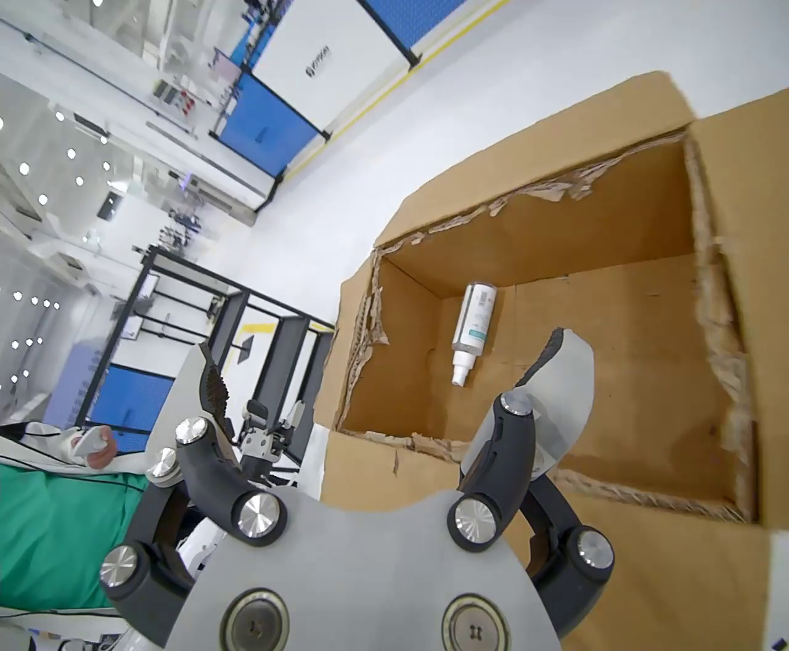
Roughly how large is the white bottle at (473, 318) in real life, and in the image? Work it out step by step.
True span ≈ 14.0 cm
Endpoints: (456, 385), (483, 283)
Apparent span = √((483 - 456)² + (385 - 283)²) = 106 px
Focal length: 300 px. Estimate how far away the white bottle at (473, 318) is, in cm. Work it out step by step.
Distance = focal length · true span / apparent span = 300 · 14.0 / 106 = 39.6 cm
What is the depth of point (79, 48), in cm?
297.3
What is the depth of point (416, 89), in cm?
230.9
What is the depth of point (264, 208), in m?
4.73
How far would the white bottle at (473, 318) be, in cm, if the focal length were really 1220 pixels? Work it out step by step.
Distance = focal length · true span / apparent span = 1220 · 14.0 / 106 = 161.1 cm
